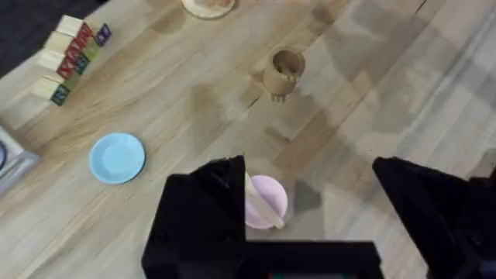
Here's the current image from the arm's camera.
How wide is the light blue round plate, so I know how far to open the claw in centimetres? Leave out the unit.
8.0

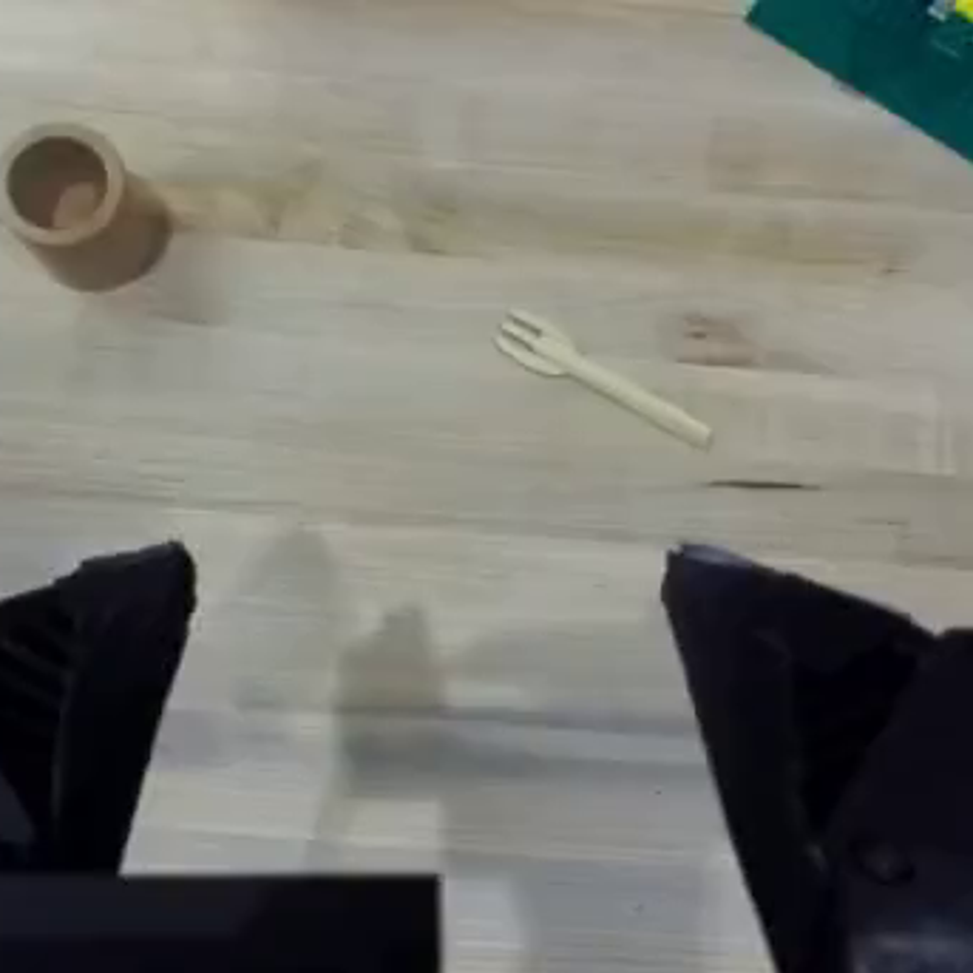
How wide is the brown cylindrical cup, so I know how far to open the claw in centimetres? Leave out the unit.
5.6

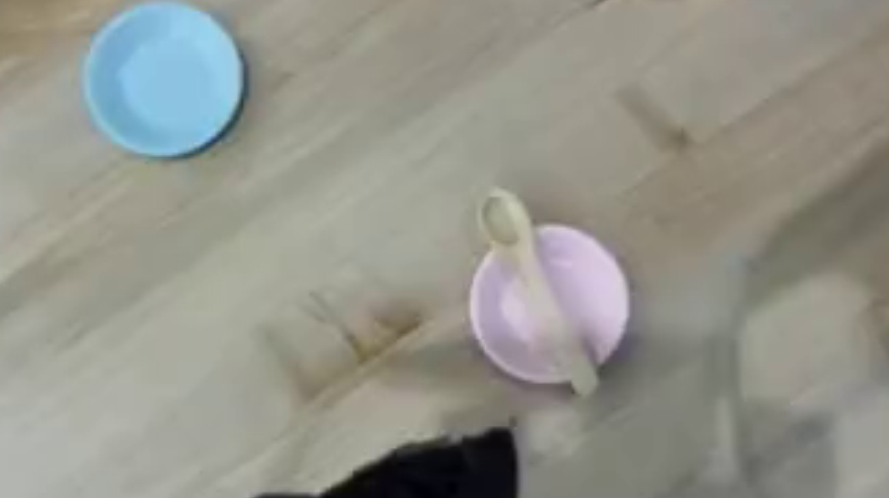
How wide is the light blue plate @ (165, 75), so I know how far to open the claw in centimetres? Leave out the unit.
7.8

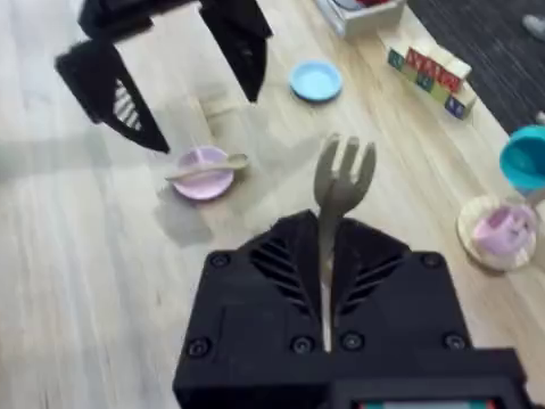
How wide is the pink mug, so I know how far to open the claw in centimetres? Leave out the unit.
5.6

